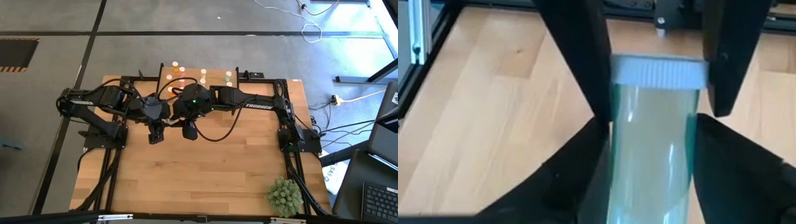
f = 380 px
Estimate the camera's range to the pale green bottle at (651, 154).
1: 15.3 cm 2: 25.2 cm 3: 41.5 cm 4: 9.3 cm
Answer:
4
